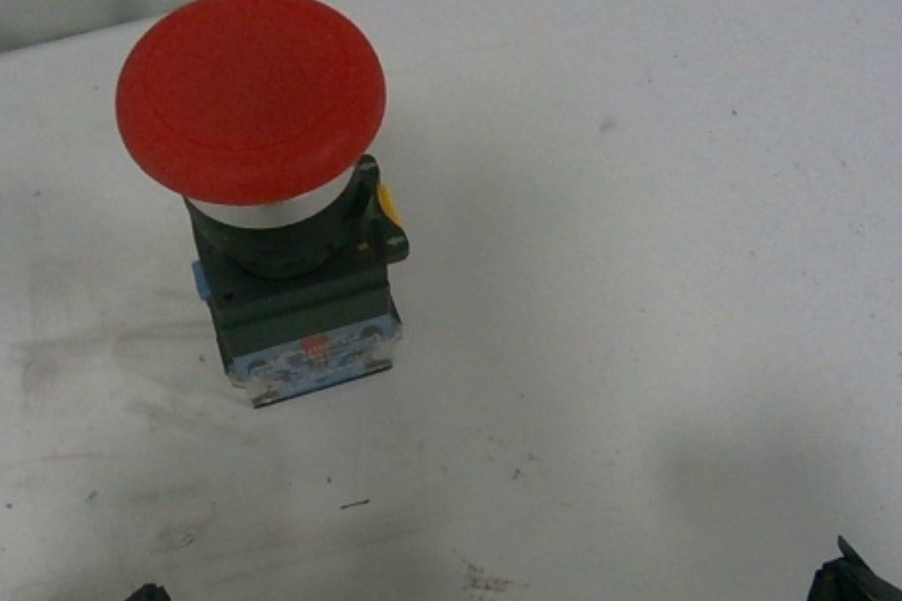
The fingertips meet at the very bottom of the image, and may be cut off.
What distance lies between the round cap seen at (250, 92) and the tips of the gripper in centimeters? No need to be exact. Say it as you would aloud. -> seven centimetres
